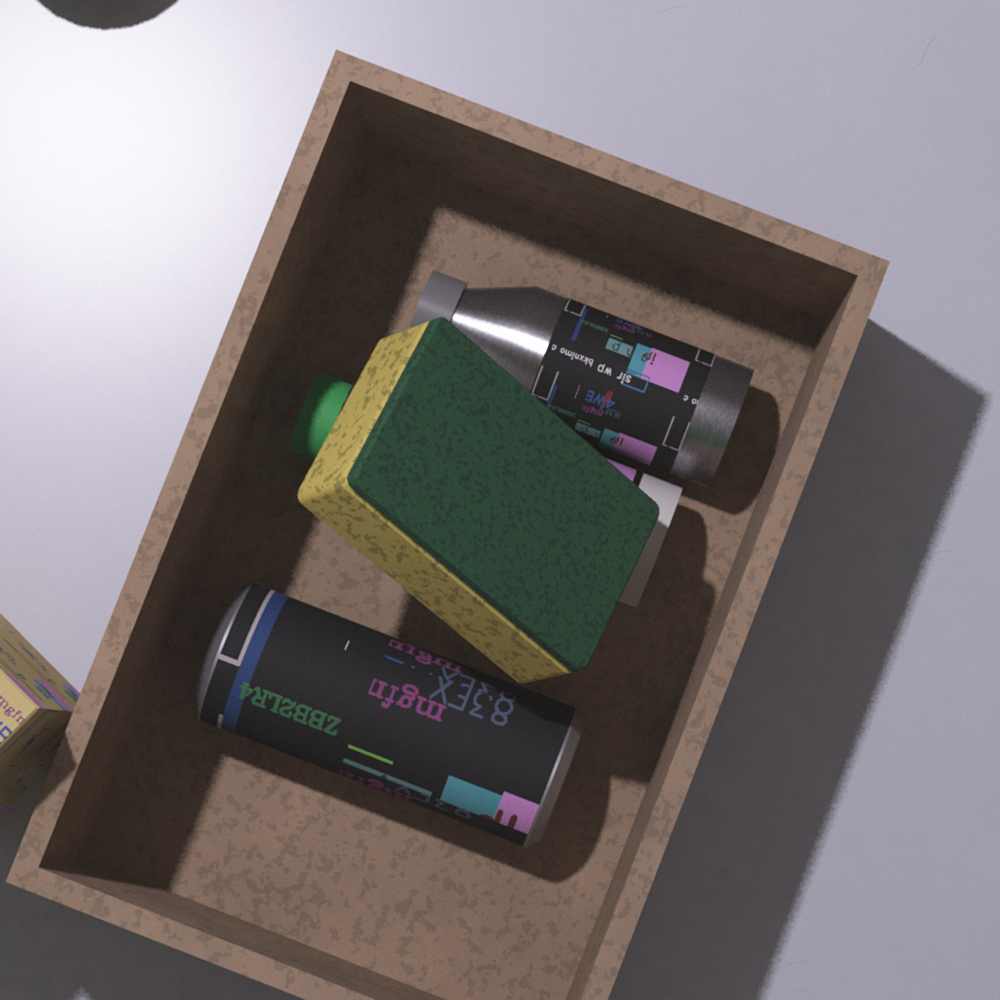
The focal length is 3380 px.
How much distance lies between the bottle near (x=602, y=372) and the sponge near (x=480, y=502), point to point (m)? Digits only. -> 0.10
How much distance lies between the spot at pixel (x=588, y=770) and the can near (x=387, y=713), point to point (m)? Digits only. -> 0.09
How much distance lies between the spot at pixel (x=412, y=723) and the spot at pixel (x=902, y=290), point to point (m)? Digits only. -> 0.25
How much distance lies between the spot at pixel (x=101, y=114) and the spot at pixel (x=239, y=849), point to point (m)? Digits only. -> 0.28
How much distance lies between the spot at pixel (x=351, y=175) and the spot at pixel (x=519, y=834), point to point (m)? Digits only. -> 0.25
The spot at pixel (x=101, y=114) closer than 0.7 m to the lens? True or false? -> False
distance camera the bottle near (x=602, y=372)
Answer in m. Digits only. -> 1.21
